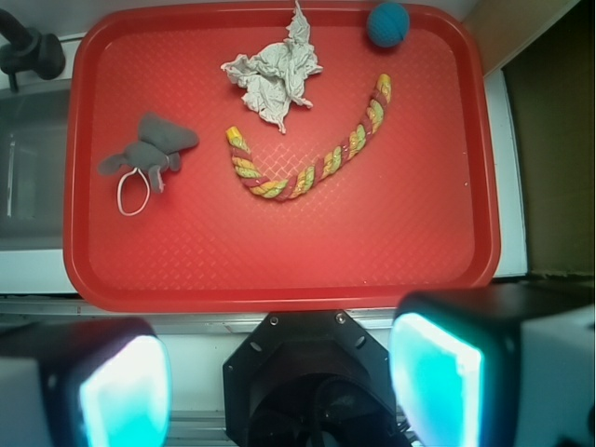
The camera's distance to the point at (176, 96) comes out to 11.5 inches.
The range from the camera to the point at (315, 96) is 11.6 inches.
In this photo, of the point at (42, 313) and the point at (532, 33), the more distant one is the point at (42, 313).
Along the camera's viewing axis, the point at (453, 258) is 11.3 inches out.
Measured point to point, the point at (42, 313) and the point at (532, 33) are 19.5 inches apart.
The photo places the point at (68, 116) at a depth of 11.4 inches.
